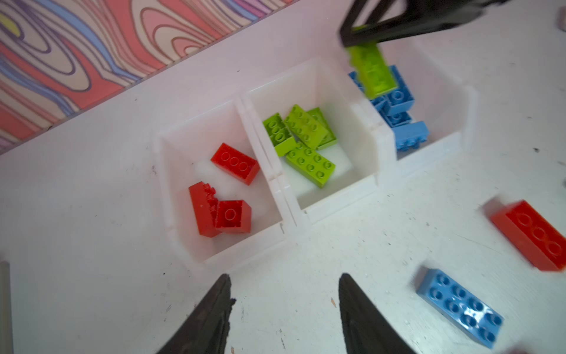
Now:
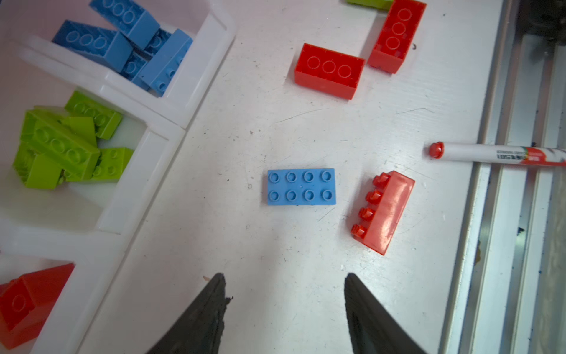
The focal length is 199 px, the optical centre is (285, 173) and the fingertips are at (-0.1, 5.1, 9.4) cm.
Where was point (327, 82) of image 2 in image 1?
[531, 243]
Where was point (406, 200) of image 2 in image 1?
out of view
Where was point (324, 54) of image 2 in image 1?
[539, 221]
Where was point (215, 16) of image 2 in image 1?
[462, 134]
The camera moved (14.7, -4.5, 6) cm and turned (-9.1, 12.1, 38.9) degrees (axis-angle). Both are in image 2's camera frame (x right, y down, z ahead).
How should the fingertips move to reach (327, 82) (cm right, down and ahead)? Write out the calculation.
Match in image 1: (531, 243)
Lens distortion: small
Without the rotation = (531, 243) rotated by (9.1, -12.1, -38.9) degrees = (433, 76)
Disparity in x = 433 - 327 = 106 px
Pixels from centre = 433 - 285 = 148 px
Depth = (focal length * move right - pixels from centre * move ahead) / disparity = (199 * 14.7 - 148 * 6) / 106 = (2925.3 - 888) / 106 = 2037.3 / 106 = 19.2 cm
Right of the camera: about 4.1 cm
Down from the camera: about -8.2 cm
Offset = (right, down, depth) - fingertips = (4.1, -8.2, 19.2) - (-0.1, 5.1, 9.4) = (4.2, -13.3, 9.8) cm
If I closed now, would that point be between the fingertips? no
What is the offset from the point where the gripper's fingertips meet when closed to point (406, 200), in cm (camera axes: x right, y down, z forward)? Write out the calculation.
Match in image 1: out of view, so can't triangulate
Depth: about 16.2 cm
Right of the camera: about 9.9 cm
Down from the camera: about 2.0 cm
Offset = (right, down, depth) - fingertips = (9.9, 2.0, 16.2) - (-0.1, 5.1, 9.4) = (10.0, -3.1, 6.8) cm
If I closed now, would that point be between the fingertips? no
